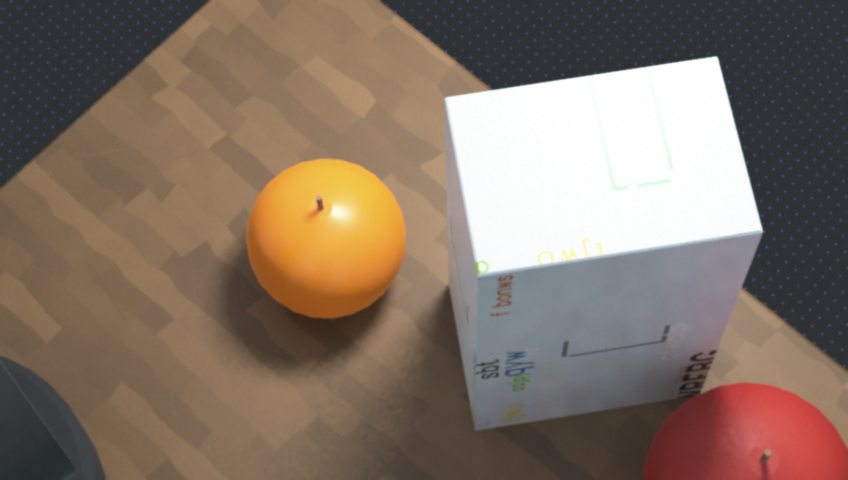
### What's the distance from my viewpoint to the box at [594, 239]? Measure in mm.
565

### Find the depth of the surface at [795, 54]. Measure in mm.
1464

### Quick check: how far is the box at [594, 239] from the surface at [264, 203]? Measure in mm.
181

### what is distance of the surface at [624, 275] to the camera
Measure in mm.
581

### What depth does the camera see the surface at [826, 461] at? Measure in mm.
636

